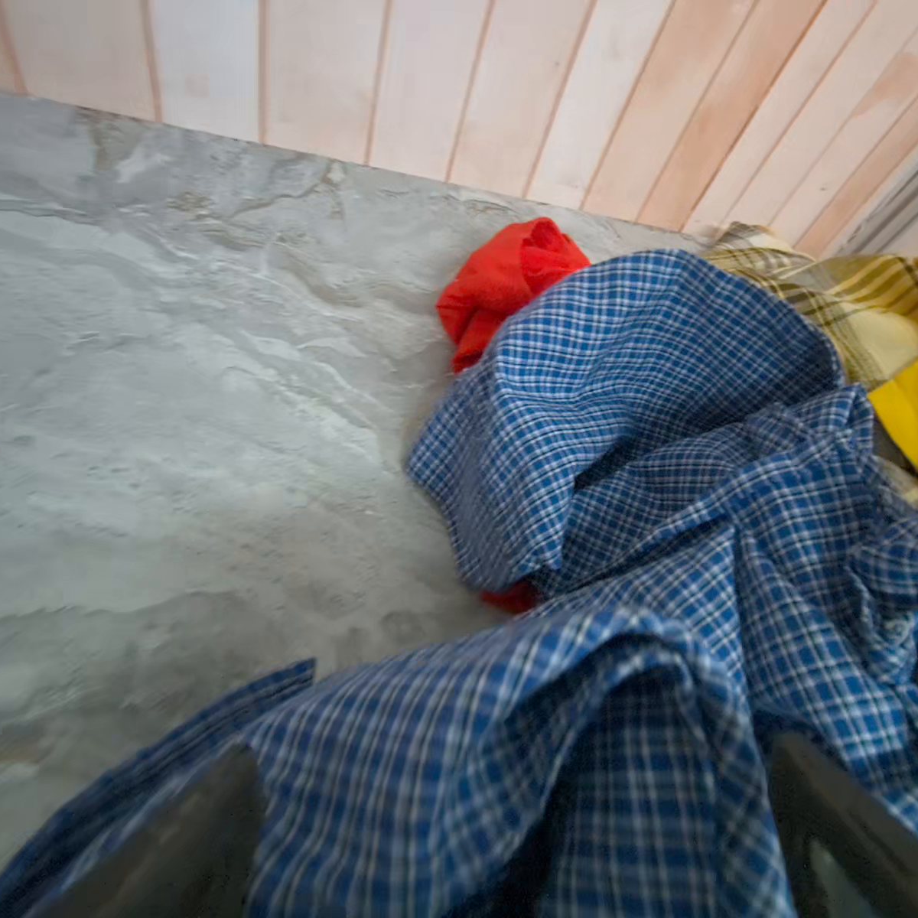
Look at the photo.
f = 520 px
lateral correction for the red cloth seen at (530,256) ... Right
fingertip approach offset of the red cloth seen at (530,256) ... 287 millimetres
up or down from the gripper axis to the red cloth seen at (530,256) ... Up
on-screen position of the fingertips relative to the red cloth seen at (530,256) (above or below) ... Below
